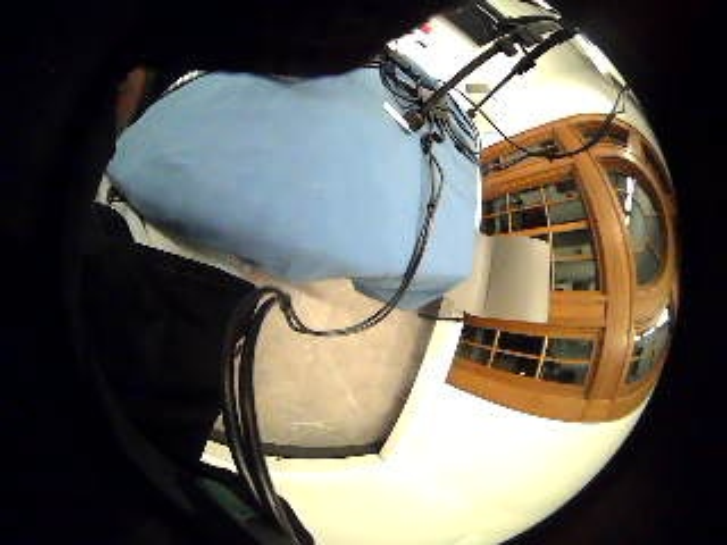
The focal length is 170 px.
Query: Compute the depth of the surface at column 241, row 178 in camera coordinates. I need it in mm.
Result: 109
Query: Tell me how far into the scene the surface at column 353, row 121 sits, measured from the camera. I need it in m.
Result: 0.165
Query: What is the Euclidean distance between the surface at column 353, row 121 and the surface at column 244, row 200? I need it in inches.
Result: 6.0
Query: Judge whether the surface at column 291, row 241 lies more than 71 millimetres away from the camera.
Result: Yes.
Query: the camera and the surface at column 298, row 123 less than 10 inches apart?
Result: Yes.
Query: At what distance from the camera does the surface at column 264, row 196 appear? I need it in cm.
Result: 12.0
